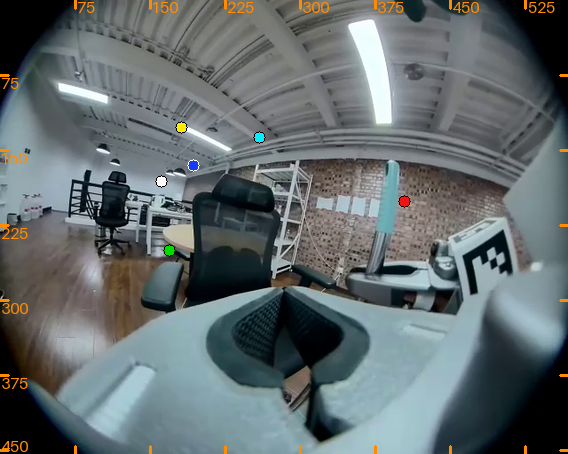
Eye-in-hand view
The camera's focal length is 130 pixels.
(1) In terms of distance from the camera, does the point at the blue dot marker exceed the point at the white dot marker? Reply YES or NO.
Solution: YES
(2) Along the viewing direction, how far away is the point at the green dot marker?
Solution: 2.13 m
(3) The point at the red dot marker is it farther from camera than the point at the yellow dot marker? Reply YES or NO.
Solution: NO
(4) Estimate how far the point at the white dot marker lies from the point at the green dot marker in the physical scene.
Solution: 3.65 m
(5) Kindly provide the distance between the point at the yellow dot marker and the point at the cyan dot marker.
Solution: 2.32 m
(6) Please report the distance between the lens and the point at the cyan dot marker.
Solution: 2.63 m
